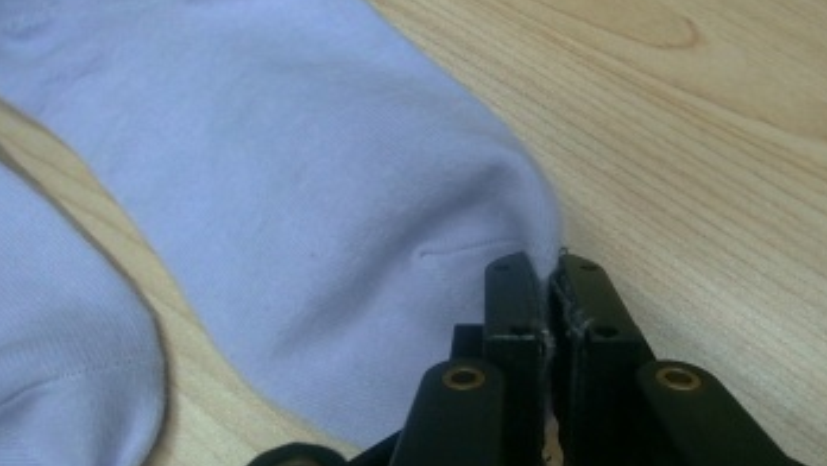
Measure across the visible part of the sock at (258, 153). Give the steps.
True size ≈ 7.0 cm
Opposite edges: (155, 247), (392, 31)
Size in the image = √((392 − 155)² + (247 − 31)²) = 321 px
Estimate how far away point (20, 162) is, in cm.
12.5
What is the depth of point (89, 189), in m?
0.123
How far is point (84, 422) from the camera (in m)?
0.105
